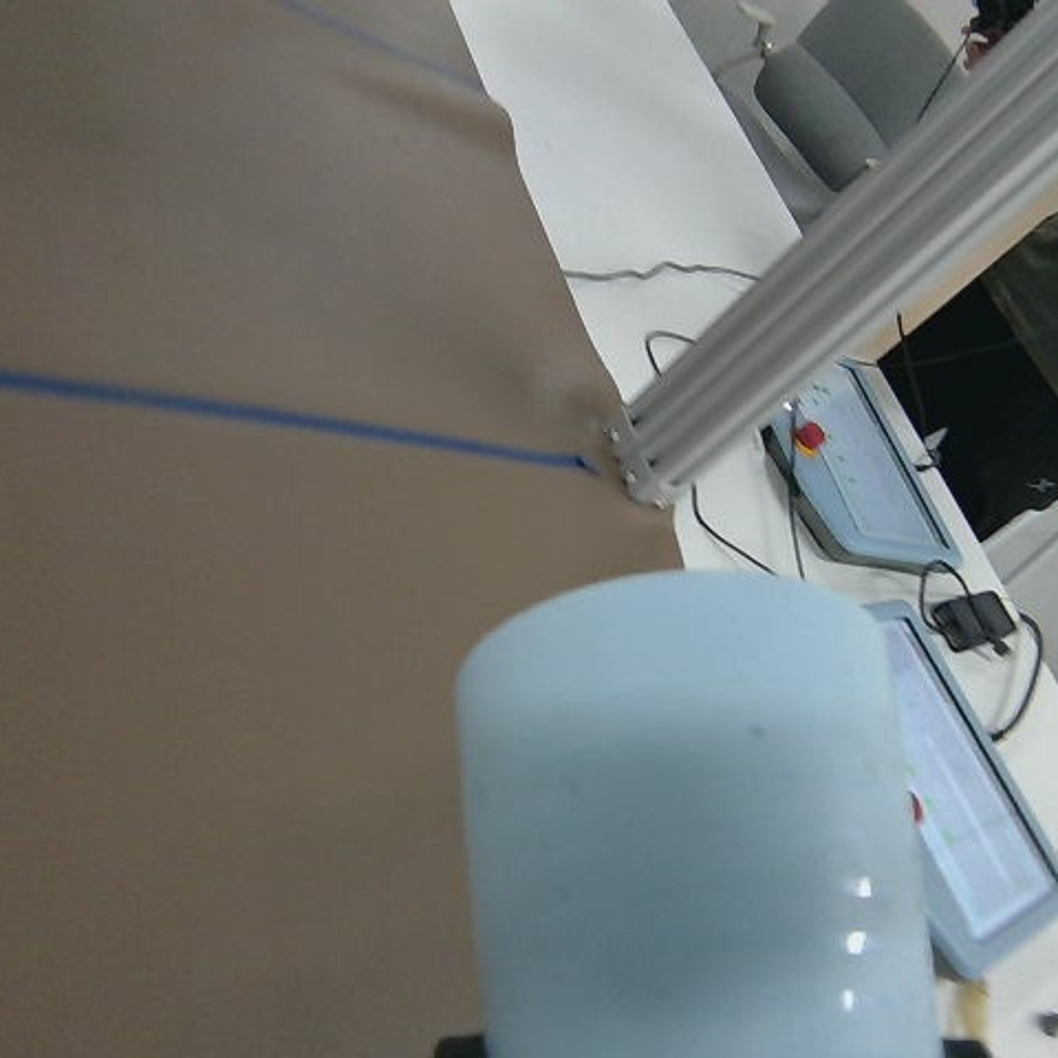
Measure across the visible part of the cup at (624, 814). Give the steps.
Physical size ~ 6.7 cm
Endpoints: (463, 814), (911, 814)
Size in pixels = 911 - 463 = 448 px
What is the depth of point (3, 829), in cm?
31.9
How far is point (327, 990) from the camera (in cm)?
36.5
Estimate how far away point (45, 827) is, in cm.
32.7
